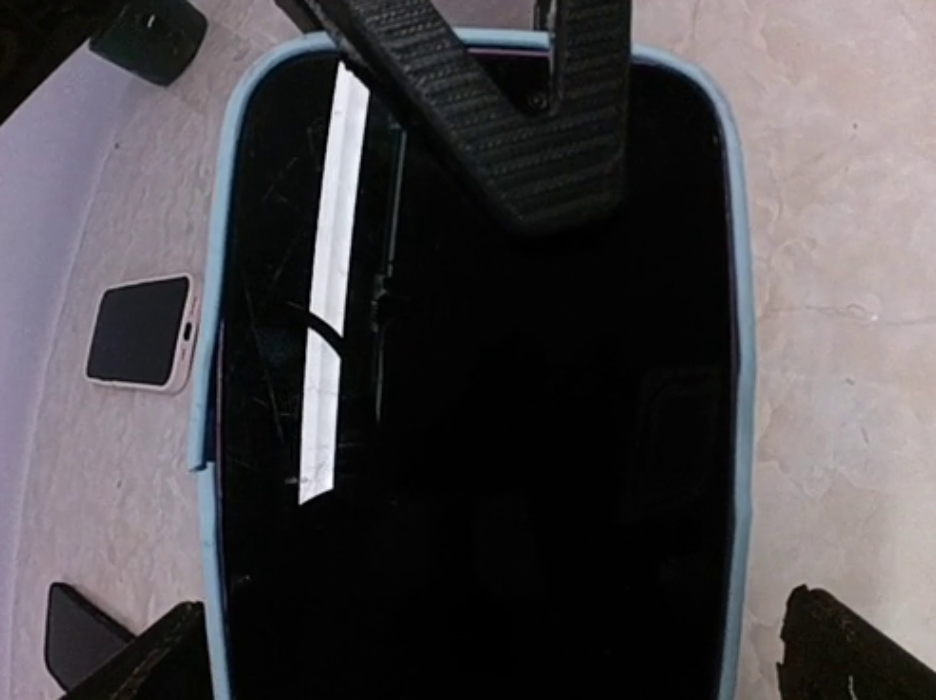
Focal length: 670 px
lateral gap from the fingertips to the phone at 145,327 (inches):
9 to the left
the phone at 145,327 depth along approach from the fingertips (inches):
12
